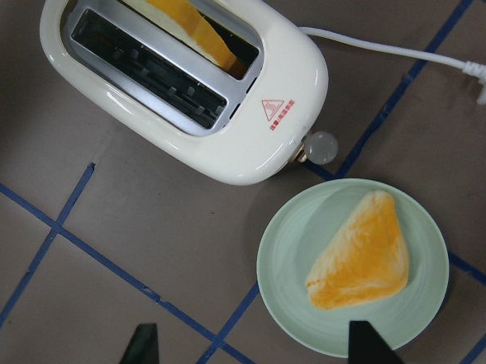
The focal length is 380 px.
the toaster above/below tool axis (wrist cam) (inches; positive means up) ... 3.9
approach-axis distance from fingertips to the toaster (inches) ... 5.0
